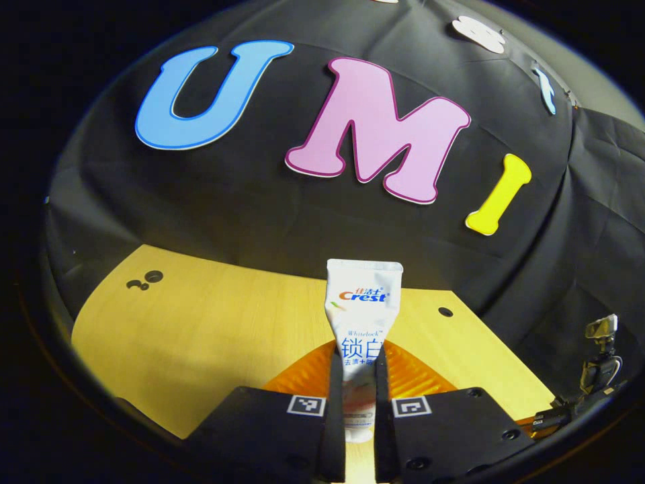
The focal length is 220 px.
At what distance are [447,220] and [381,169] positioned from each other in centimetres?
23.8

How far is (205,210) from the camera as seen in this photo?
453 mm

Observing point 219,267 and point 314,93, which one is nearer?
point 314,93

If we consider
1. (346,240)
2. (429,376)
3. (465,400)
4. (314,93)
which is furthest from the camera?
(346,240)

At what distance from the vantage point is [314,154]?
1.279ft

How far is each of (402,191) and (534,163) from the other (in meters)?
0.49

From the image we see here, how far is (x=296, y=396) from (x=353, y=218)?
44.5cm

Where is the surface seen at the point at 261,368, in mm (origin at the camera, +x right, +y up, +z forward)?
(-114, -237, 295)

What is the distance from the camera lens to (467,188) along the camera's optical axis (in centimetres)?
43.0

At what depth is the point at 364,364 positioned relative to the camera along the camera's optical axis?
106 mm

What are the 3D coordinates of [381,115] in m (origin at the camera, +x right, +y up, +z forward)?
(0.103, 0.283, 0.344)

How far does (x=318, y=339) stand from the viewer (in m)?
0.39

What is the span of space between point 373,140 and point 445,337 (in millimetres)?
561

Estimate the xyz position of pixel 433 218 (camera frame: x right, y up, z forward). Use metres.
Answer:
(0.274, 0.071, 0.481)

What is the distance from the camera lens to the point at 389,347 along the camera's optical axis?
0.11 m

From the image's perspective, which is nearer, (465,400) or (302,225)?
(465,400)

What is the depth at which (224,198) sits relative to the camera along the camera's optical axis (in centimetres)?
43.8

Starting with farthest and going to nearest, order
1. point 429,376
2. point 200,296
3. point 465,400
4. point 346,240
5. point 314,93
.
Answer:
point 346,240
point 200,296
point 314,93
point 429,376
point 465,400

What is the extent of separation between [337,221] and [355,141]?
205mm

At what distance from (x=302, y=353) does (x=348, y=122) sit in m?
0.50

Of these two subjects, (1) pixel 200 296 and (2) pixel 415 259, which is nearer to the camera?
(1) pixel 200 296

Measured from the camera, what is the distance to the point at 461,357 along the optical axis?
36.8 cm

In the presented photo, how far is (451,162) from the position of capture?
39.5 centimetres
